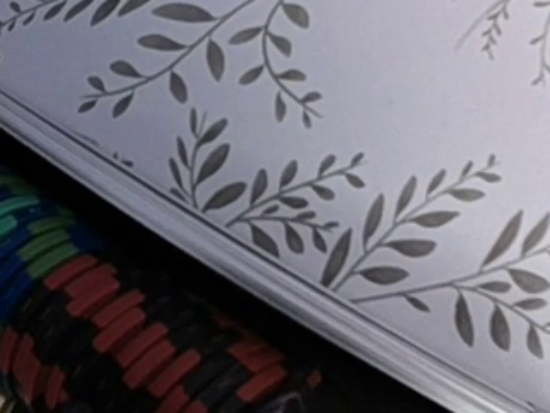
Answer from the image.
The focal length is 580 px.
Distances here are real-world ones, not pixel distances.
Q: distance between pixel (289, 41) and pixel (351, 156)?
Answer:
1.2 inches
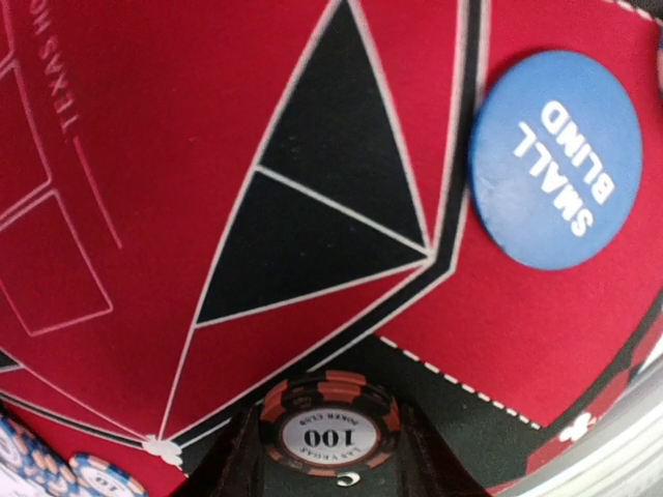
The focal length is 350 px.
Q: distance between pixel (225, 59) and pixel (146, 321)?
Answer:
2.6 inches
